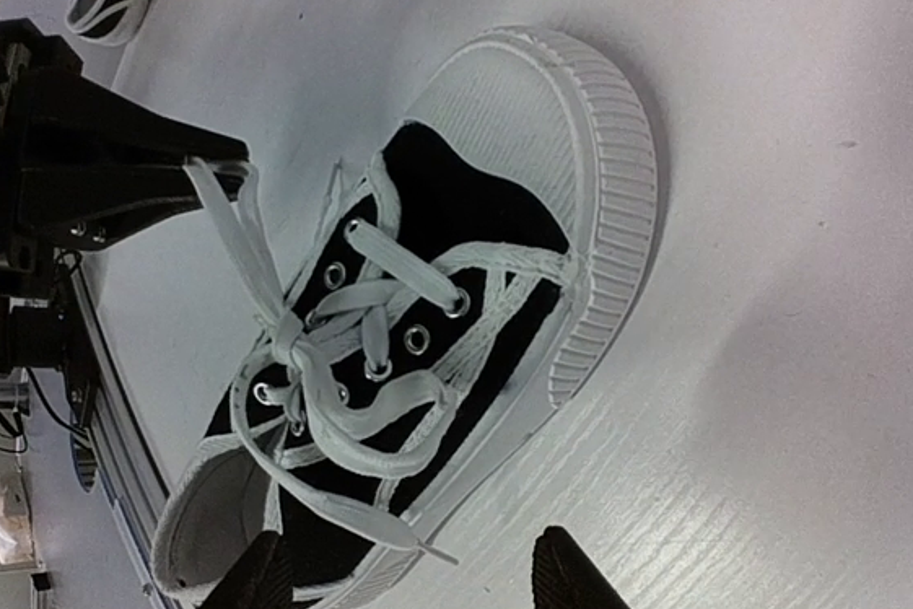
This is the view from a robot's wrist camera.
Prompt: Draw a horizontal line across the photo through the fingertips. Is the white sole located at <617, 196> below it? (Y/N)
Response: N

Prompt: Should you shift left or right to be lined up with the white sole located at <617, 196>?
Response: right

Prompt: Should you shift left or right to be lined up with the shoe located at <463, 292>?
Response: right

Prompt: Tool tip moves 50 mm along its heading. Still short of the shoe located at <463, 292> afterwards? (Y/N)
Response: Y

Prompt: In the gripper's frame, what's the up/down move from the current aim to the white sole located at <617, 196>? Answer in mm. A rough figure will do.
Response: up by 43 mm

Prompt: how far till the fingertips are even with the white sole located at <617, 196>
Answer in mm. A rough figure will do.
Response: 72 mm

